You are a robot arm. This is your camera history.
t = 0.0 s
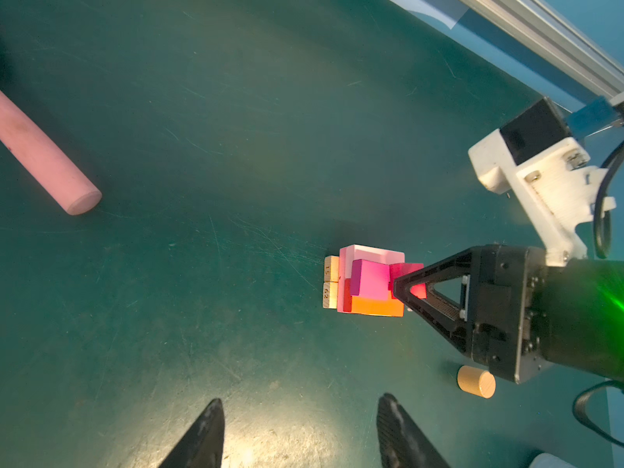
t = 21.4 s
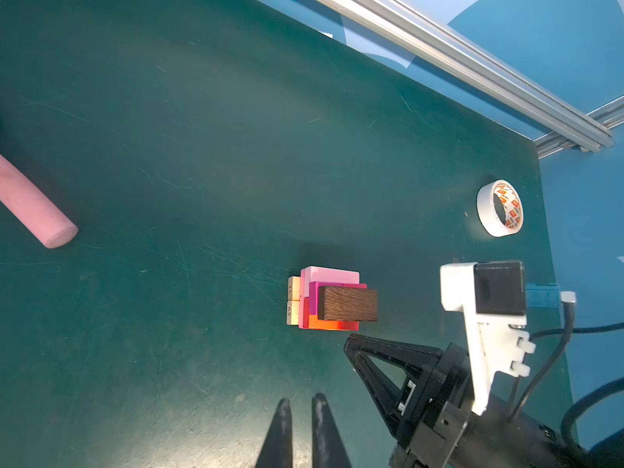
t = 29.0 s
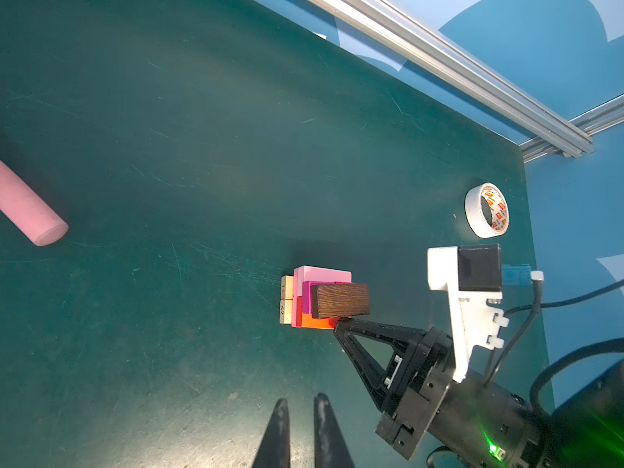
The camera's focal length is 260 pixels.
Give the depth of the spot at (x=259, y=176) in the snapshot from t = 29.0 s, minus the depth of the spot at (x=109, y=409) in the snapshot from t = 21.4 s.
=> 112 millimeters.
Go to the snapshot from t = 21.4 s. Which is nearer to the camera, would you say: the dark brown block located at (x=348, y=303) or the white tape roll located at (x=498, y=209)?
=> The dark brown block.
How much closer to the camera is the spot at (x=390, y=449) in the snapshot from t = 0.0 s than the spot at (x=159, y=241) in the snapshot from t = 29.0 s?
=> 174 millimeters.
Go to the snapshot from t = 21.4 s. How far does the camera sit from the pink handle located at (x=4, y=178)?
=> ~188 millimeters.
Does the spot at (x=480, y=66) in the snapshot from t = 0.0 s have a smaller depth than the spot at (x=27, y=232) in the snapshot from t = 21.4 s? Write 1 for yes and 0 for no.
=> 0
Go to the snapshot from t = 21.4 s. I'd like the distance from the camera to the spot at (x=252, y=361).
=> ~262 millimeters.
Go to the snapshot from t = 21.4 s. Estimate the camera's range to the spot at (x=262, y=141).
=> ~322 millimeters.
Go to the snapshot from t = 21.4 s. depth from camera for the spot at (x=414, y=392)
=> ~188 millimeters.
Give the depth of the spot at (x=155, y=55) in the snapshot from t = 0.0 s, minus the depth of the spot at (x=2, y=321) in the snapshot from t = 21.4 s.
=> 50 millimeters.
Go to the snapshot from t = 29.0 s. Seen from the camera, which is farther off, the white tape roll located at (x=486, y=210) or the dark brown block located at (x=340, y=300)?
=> The white tape roll.
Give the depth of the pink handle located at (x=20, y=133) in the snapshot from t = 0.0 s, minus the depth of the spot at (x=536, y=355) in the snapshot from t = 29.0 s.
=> -356 millimeters.
